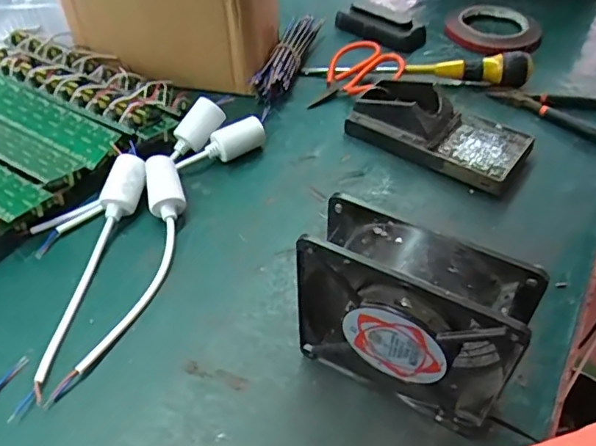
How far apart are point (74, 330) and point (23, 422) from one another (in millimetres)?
64

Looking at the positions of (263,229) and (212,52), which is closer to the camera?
(263,229)

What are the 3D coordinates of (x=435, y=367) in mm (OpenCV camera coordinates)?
(74, 78, 283)

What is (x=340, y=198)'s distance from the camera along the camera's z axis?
0.29 meters

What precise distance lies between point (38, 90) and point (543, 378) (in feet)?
1.61

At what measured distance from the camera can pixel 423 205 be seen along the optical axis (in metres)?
0.44

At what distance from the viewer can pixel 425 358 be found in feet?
0.93

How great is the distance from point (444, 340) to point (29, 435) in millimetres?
247

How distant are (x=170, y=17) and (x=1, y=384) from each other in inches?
13.50

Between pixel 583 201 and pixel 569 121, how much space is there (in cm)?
10.2

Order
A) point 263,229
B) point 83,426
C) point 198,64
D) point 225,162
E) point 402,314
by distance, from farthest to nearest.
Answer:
point 198,64 > point 225,162 > point 263,229 > point 83,426 > point 402,314

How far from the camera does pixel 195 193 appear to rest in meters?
0.46

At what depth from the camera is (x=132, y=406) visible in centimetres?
33.6

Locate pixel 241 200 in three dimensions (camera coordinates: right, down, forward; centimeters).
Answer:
(-4.8, -1.9, 46.2)

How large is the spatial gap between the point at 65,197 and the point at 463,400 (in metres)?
0.35

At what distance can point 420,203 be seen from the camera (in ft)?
1.45

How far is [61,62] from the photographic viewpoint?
53.6cm

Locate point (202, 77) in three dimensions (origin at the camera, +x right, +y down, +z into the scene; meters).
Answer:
(-0.099, -0.151, 0.562)

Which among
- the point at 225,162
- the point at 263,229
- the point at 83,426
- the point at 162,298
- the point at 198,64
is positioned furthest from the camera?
the point at 198,64

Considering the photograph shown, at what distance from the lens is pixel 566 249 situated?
404 mm

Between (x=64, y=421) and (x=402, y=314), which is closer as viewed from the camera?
(x=402, y=314)

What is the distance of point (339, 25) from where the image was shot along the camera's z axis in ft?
2.18

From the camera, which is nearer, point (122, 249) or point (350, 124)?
point (122, 249)
